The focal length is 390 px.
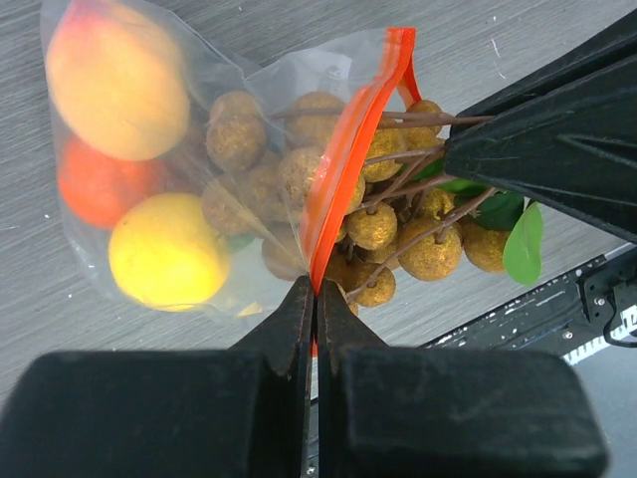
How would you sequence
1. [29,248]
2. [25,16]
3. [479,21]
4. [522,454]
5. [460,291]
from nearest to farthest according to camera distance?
[522,454] < [25,16] < [29,248] < [479,21] < [460,291]

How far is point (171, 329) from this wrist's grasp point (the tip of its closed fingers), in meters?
0.273

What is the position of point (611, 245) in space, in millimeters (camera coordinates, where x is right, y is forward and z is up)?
(348, 458, -5)

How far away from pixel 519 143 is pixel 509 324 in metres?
0.398

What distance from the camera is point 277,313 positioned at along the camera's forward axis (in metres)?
0.105

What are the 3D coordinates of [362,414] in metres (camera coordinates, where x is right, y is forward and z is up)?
(0.004, 0.032, -0.015)

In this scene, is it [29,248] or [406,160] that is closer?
[406,160]

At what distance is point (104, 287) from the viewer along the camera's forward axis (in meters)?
0.351

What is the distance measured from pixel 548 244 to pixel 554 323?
0.342 ft

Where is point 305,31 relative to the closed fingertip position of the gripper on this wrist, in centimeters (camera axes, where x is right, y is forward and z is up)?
(-0.9, 17.8, 19.4)

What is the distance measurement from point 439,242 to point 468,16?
0.980ft

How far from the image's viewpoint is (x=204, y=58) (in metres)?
0.314

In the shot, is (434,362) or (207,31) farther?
(207,31)

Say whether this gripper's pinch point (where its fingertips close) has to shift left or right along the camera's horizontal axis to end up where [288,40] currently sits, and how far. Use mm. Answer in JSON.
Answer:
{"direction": "left", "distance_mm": 23}

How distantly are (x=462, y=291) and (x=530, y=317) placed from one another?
10.3 cm

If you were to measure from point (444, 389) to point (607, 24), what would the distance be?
0.498 meters

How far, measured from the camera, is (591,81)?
10.1cm

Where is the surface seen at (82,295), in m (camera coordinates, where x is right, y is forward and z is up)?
(-0.213, 0.349, -0.049)

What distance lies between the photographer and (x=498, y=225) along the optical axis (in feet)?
0.523

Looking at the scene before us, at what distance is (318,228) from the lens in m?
0.124

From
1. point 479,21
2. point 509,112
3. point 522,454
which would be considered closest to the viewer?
point 522,454

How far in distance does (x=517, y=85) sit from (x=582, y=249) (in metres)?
0.414

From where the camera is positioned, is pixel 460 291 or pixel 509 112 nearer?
pixel 509 112

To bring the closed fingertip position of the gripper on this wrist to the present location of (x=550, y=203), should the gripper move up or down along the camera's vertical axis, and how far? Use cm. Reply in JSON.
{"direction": "up", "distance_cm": 2.9}

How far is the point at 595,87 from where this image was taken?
100 mm

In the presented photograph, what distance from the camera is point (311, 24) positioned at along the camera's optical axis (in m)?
0.327

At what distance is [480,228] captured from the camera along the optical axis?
0.540 ft
